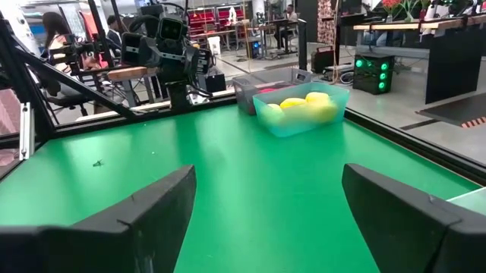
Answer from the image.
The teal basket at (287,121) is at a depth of 20.7 inches.
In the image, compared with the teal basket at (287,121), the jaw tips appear lower.
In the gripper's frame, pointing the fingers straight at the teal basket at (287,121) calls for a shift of 3.4 inches right and 4.0 inches down.
